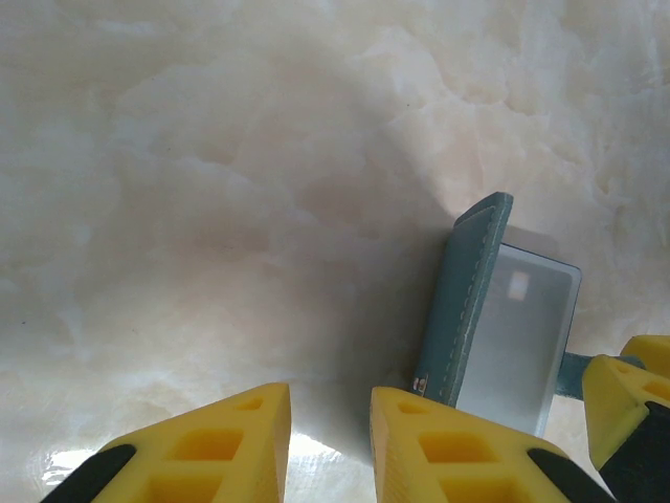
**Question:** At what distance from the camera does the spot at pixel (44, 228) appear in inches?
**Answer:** 4.1in

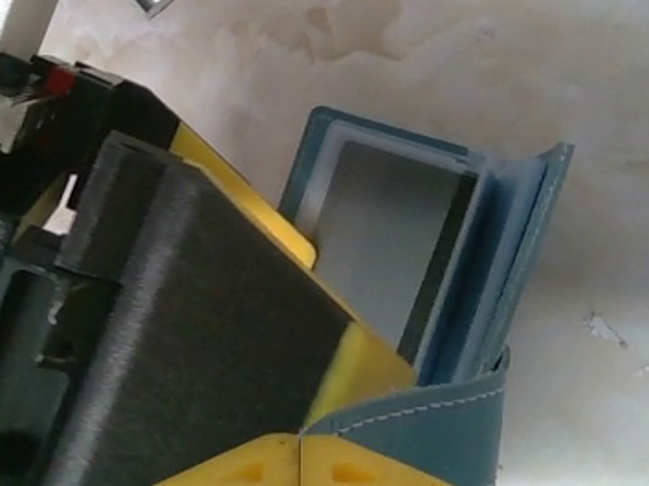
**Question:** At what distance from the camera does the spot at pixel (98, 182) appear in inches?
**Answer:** 4.1in

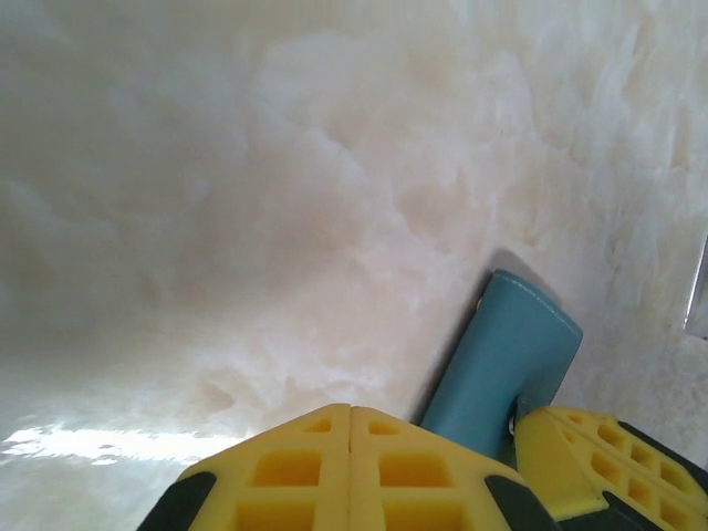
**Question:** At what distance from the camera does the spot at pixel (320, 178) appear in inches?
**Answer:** 4.8in

